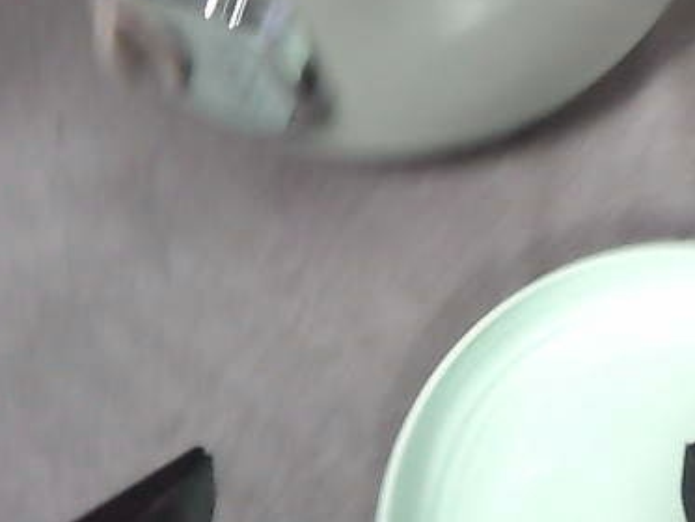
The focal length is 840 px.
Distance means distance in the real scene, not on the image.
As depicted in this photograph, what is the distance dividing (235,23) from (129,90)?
159mm

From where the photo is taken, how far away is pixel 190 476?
117 millimetres

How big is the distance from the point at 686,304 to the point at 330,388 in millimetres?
136

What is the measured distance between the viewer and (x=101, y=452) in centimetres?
34.2

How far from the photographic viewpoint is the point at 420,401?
11.28 inches

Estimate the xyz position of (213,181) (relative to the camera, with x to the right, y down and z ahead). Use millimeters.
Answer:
(-57, -34, 373)

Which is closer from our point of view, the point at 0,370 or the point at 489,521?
the point at 489,521

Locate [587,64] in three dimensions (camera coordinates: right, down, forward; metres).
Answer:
(0.086, -0.071, 0.297)

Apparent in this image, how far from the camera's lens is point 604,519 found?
27.6cm

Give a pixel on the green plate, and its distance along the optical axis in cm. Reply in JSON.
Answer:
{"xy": [582, 480], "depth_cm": 28.2}

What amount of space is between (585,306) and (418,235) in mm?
77

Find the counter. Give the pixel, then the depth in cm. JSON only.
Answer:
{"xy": [81, 276], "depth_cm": 37.3}

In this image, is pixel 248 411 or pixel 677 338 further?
pixel 248 411

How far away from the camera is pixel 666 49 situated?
0.340m

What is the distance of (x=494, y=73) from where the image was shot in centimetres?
27.9

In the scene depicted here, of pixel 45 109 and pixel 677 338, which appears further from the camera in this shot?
pixel 45 109

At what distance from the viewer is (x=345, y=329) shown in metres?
0.333

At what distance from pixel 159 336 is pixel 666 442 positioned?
202 millimetres

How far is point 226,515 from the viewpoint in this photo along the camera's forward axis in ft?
1.048
